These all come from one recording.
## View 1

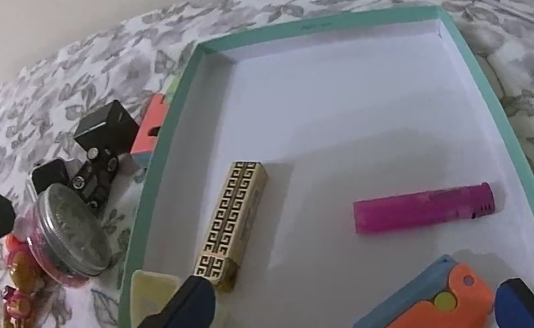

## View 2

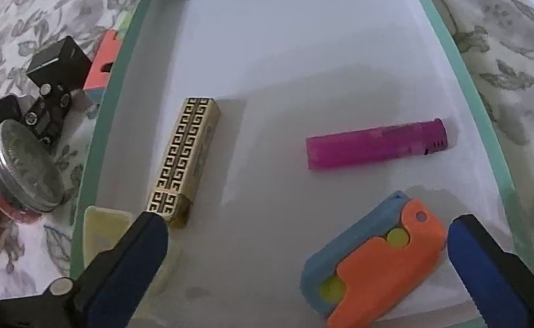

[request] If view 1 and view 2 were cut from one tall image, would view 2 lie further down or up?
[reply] Down
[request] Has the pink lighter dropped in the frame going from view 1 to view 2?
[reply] No
